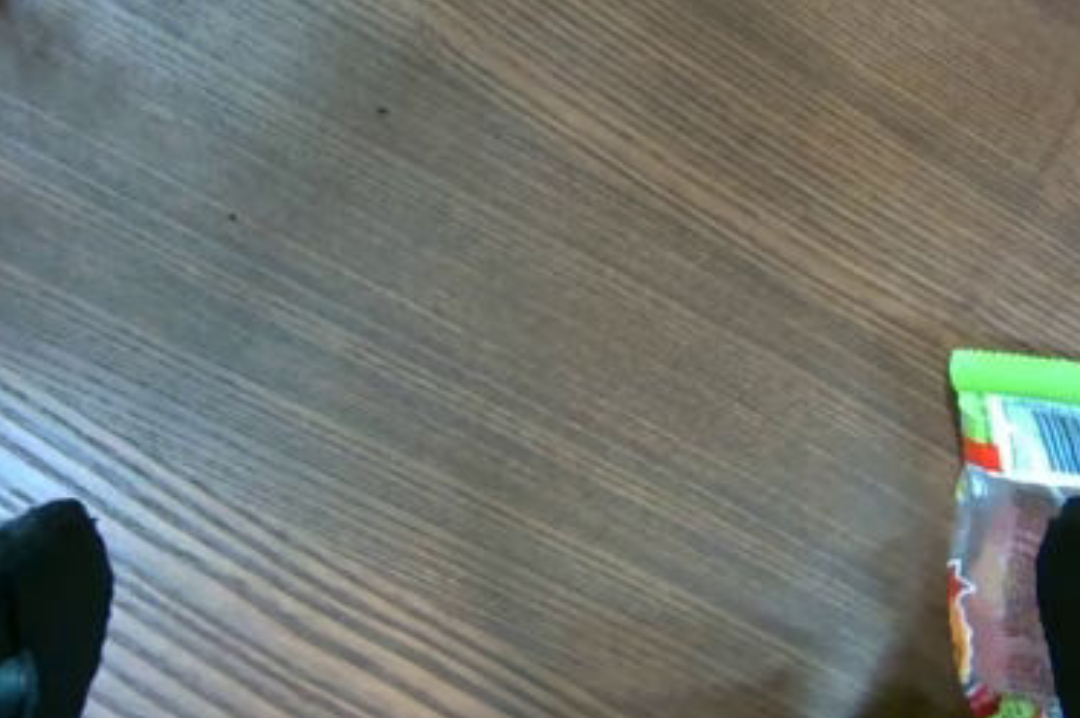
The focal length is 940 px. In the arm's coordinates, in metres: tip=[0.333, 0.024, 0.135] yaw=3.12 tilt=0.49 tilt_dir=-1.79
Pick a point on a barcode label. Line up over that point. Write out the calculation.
Barcode label: at (1055, 438)
Going straight down, the gripper lands at: (513, 365)
Error right in the picture ~ 0.147 m
Error up in the picture ~ -0.020 m
Picture right, in the arm's axes = (cos(yaw), sin(yaw)) = (cos(3.12), sin(3.12)) = (-1.000, 0.022)
Picture up, in the arm's axes = (-sin(yaw), cos(yaw)) = (-0.022, -1.000)
Move = error right * picture right + error up * picture up = 0.147 * (-1.000, 0.022) + (-0.020) * (-0.022, -1.000) = (-0.147, 0.023) m
Target = tip + move = (0.333, 0.024) + (-0.147, 0.023) = (0.186, 0.047) m
Distance to move = sqrt((-0.147)**2 + 0.023**2) = 0.149 m
Lined up to begin with (within 0.02 m)? 0.149 >= 0.02, so no
